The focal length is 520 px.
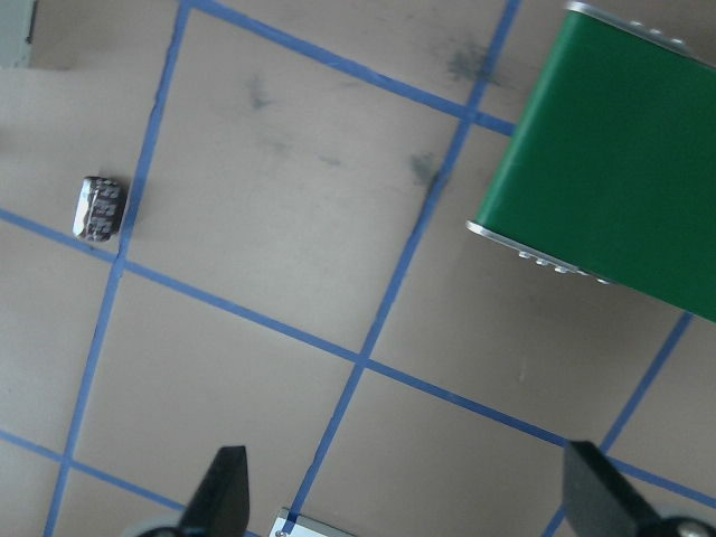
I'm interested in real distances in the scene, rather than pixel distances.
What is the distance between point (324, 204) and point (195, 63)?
0.16 meters

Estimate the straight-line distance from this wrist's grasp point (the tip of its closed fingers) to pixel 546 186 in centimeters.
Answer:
25.8

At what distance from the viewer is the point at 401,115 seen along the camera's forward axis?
1.389 ft

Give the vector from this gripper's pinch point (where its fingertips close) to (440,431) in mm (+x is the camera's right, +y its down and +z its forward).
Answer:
(62, 99, 337)

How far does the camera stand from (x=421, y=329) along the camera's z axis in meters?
0.47

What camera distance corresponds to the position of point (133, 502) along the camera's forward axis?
55.3 centimetres

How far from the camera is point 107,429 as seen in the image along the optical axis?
1.740 feet

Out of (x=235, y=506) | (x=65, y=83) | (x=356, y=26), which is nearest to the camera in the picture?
(x=235, y=506)

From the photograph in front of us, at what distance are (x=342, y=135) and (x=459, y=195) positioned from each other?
0.11m

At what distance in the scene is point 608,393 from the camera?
472 millimetres

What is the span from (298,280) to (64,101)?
25.3 centimetres

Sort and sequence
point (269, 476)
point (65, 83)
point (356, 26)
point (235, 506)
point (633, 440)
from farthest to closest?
point (269, 476)
point (633, 440)
point (65, 83)
point (356, 26)
point (235, 506)

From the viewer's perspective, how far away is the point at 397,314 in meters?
0.47

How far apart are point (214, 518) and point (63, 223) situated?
1.463 feet

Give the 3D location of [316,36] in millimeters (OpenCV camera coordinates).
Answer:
(-37, -185, 413)

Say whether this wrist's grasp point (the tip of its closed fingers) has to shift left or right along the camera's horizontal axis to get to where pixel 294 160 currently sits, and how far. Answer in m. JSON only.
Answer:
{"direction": "left", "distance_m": 0.070}

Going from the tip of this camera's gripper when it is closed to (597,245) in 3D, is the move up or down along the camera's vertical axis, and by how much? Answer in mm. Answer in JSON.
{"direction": "up", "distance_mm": 74}

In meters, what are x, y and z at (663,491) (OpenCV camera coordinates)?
(0.289, 0.215, 0.494)

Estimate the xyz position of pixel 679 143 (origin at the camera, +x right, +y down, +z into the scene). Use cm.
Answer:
(21.4, -8.4, 34.8)

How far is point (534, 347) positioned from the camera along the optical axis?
46.6 cm

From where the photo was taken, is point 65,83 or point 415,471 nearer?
point 65,83

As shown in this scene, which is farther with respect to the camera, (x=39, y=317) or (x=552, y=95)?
(x=39, y=317)

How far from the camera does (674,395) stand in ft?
1.53

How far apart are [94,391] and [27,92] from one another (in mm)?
287

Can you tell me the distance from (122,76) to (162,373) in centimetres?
27.4

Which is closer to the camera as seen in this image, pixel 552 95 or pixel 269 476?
pixel 552 95

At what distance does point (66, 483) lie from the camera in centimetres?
55.5
